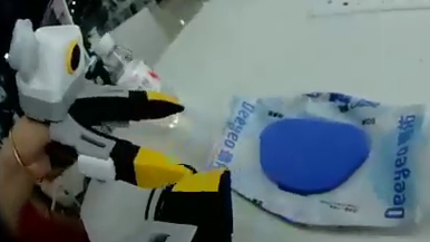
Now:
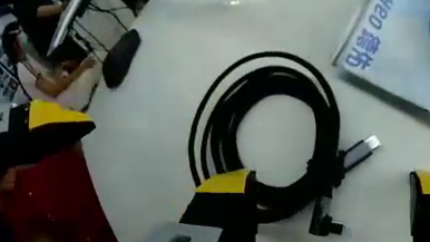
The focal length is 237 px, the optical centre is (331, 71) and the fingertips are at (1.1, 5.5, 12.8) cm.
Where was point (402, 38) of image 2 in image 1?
[245, 152]
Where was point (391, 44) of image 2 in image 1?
[239, 156]
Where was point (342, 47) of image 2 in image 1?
[210, 162]
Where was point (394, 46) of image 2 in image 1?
[240, 158]
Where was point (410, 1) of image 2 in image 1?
[252, 125]
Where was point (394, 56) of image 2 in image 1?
[238, 165]
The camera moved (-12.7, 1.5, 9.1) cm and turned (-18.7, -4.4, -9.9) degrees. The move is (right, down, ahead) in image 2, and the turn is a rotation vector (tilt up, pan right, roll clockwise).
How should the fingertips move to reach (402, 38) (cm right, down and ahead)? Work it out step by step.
Match in image 1: (245, 152)
Lens distortion: too large to triangulate
Depth by eye ≈ 15.3 cm
Right of the camera ≈ 4.8 cm
Down from the camera ≈ -2.2 cm
From the fingertips = (right, down, depth) - fingertips = (4.8, -2.2, 15.3) - (1.1, 5.5, 12.8) = (3.7, -7.7, 2.5) cm
If I closed now, would that point be between the fingertips? no
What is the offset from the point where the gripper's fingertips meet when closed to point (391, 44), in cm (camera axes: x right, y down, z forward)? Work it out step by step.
Match in image 1: (239, 156)
Lens distortion: too large to triangulate
Depth by eye ≈ 15.3 cm
Right of the camera = (x - centre x) · depth / focal length = (391 - 331) · 15.3 / 237 = 3.9 cm
Down from the camera = (y - centre y) · depth / focal length = (44 - 71) · 15.3 / 237 = -1.7 cm
From the fingertips = (right, down, depth) - fingertips = (3.9, -1.7, 15.3) - (1.1, 5.5, 12.8) = (2.8, -7.2, 2.5) cm
If I closed now, would that point be between the fingertips? no
